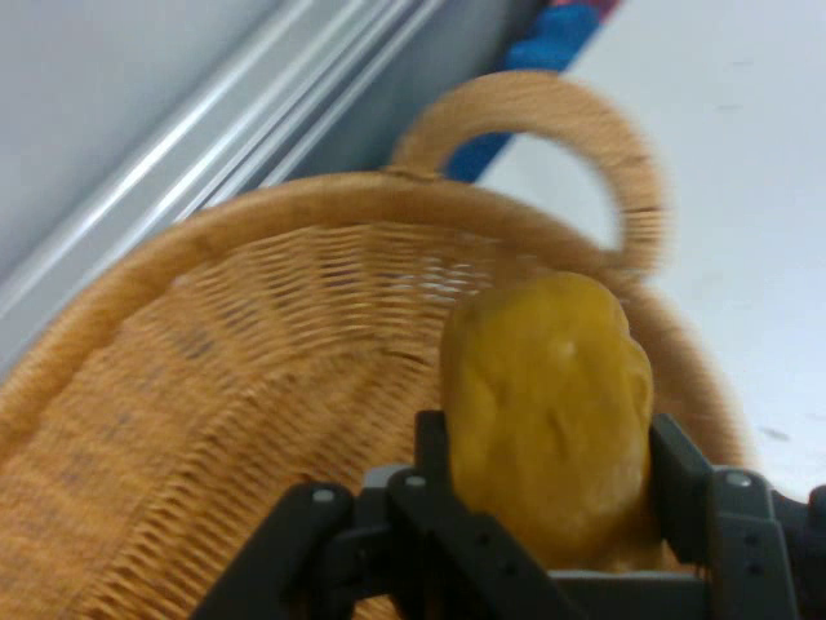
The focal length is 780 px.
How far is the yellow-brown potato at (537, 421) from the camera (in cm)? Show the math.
True size ≈ 4.1 cm
Opposite edges: (447, 426), (650, 417)
Apparent size = √((650 - 447)² + (426 - 417)²) = 203 px
Depth = focal length × true size / apparent size = 780 × 4.1 / 203 = 15.8 cm
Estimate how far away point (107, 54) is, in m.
0.427
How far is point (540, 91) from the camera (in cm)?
27.4
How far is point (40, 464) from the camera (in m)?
0.296
